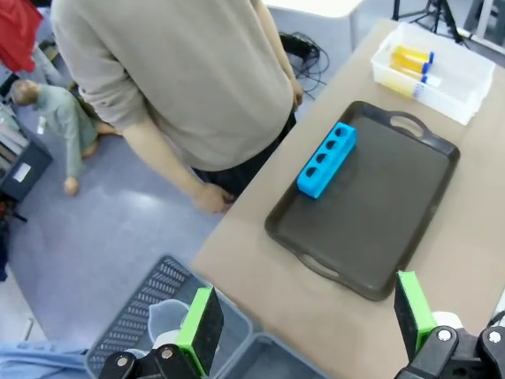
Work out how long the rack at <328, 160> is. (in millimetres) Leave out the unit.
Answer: 179
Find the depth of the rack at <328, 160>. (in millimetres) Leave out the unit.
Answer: 646
